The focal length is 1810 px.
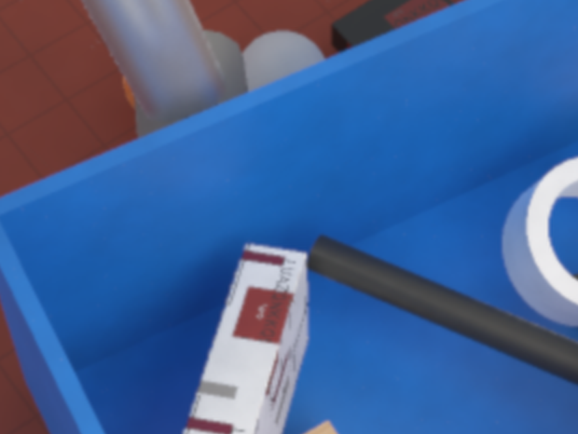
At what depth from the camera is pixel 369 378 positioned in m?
1.217

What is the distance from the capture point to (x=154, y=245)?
3.744 feet

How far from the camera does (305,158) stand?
3.758 ft

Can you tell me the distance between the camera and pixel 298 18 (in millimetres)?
1377

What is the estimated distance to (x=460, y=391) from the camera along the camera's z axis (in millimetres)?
1210
